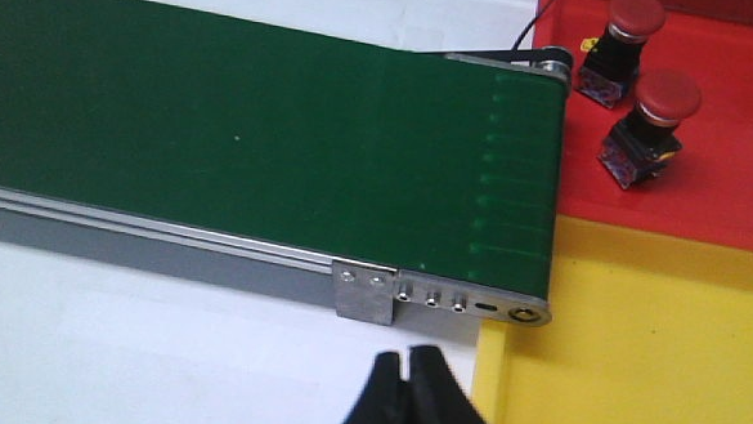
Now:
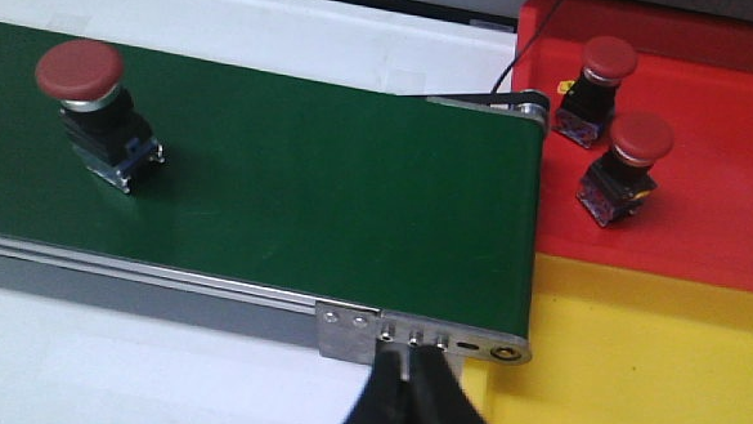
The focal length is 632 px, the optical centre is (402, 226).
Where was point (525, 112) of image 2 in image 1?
[548, 70]
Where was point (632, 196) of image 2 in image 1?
[656, 157]
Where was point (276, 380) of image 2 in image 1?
[292, 339]
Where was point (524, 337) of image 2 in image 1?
[544, 298]
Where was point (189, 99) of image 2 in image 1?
[203, 54]
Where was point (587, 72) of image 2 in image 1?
[612, 29]
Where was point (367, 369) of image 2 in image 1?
[383, 329]
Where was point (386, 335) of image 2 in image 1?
[403, 295]
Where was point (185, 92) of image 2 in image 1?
[199, 46]
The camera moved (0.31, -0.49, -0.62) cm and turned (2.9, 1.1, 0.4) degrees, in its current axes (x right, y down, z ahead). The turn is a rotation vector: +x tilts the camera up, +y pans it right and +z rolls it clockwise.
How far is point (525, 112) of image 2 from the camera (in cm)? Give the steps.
Same point in image 1: (548, 70)
Lens distortion: small
With the camera's turn undone = (548, 70) rotated by (-2.9, -1.1, -0.4) degrees = (533, 103)
Shift in y = 103 − 112 = -9 px, too small to triangulate
Depth ≈ 40.4 cm
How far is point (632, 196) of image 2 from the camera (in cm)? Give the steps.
Same point in image 1: (656, 157)
Lens distortion: small
With the camera's turn undone = (656, 157) rotated by (-2.9, -1.1, -0.4) degrees = (641, 188)
Shift in x = 641 − 632 = 9 px, too small to triangulate
Depth ≈ 41.0 cm
